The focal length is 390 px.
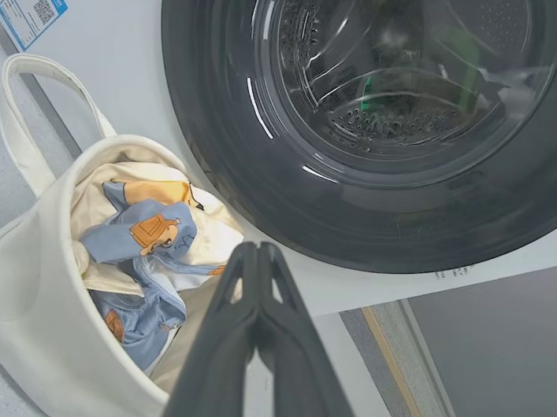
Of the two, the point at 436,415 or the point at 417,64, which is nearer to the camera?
the point at 417,64

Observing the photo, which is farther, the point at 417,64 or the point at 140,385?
the point at 417,64

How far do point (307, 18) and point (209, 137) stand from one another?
177mm

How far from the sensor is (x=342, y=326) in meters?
1.381

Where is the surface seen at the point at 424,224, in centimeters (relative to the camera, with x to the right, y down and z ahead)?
(16.5, 1.9, 44.3)

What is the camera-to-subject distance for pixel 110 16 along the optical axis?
1.566 feet

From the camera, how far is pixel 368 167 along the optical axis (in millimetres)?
471

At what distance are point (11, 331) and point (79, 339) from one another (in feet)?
0.332

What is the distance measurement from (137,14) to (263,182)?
0.838 feet

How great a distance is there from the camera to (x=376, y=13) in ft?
1.415

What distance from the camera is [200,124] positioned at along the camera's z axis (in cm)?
45.4

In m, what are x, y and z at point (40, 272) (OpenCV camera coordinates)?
(-0.208, 0.057, 0.333)

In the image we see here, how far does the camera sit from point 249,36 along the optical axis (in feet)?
1.420

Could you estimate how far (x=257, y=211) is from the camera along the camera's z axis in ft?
1.559

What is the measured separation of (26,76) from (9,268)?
34.9 centimetres

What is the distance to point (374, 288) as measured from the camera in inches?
21.00

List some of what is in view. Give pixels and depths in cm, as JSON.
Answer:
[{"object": "door", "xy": [419, 71], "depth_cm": 43.5}]

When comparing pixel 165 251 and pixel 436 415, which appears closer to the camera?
pixel 165 251
